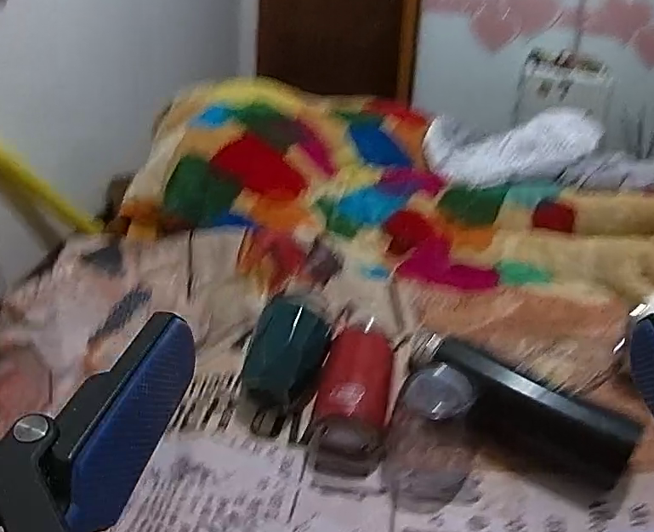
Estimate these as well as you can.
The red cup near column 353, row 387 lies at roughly 40.3 cm from the camera.
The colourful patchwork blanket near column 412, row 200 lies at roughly 93.6 cm from the camera.
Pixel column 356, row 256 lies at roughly 83.8 cm from the camera.
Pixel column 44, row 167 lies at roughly 141.6 cm from the camera.
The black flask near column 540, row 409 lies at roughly 36.6 cm from the camera.
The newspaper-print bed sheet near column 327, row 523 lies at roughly 35.9 cm from the camera.
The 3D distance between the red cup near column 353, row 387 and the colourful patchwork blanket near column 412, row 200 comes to 59.0 cm.
